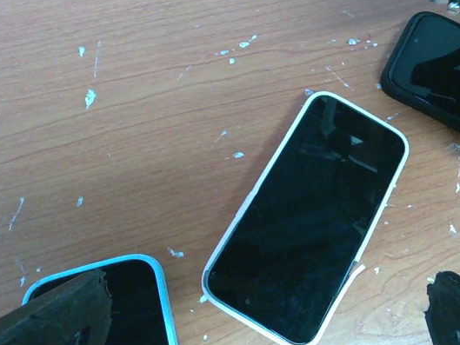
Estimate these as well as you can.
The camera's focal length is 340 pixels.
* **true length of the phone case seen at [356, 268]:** 15.1 cm
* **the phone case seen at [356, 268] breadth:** 7.5 cm
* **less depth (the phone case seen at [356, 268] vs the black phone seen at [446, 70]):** The phone case
